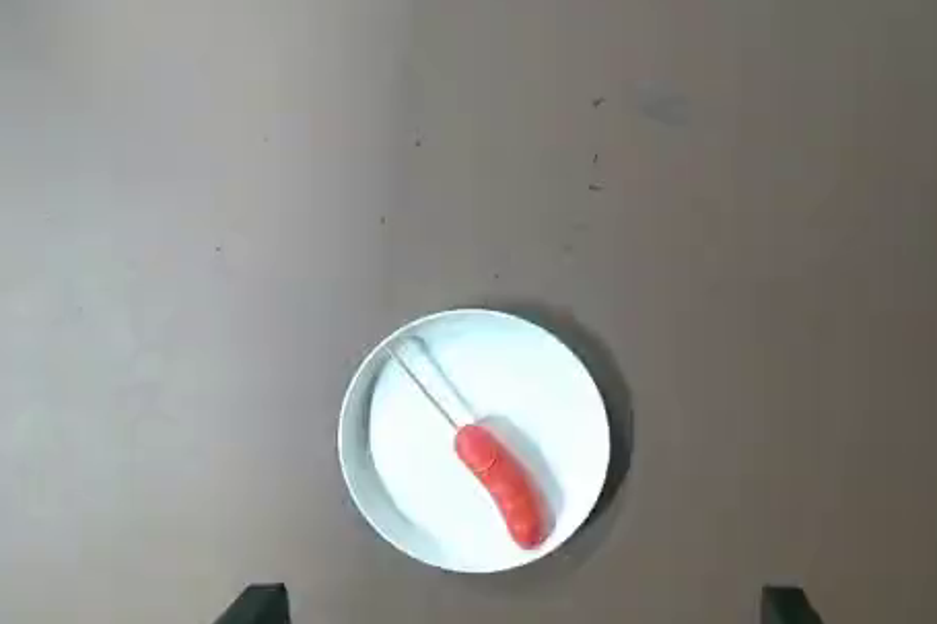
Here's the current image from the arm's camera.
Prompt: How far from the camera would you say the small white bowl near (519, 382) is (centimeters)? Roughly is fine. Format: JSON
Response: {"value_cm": 54}

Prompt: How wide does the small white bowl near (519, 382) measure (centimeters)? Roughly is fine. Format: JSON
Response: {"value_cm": 18}

